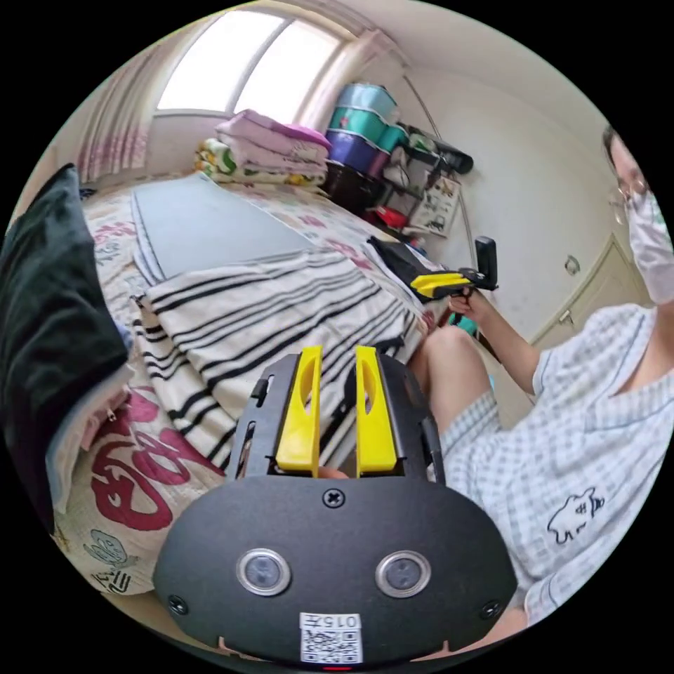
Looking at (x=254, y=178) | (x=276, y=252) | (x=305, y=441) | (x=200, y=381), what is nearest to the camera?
(x=305, y=441)

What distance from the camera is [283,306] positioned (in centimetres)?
37.5

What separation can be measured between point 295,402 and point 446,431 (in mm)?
485

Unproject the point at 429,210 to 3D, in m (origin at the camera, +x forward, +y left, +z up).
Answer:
(1.809, -1.041, 1.508)

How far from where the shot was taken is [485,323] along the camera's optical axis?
41.6 centimetres

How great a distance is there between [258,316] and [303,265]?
242mm

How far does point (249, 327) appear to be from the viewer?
0.308 meters

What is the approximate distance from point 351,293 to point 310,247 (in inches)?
9.35

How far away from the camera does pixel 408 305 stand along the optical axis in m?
0.669

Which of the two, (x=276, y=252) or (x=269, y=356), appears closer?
(x=269, y=356)

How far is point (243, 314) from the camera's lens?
321 mm

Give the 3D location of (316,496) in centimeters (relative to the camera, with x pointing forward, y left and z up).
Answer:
(4.5, 0.6, -4.3)

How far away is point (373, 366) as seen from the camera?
103mm

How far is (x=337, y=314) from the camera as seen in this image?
0.424 metres

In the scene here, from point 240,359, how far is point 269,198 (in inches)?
43.52

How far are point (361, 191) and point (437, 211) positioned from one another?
903 mm

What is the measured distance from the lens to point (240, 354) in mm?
273

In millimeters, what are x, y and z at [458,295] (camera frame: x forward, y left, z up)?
(408, -285, 112)

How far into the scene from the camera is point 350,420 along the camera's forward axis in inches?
10.92

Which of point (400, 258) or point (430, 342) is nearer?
point (430, 342)

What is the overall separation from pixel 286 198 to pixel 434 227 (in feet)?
5.741

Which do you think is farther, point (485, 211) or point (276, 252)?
point (485, 211)

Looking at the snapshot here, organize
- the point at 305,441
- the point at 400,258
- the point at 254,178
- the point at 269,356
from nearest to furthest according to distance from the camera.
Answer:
the point at 305,441 → the point at 269,356 → the point at 400,258 → the point at 254,178
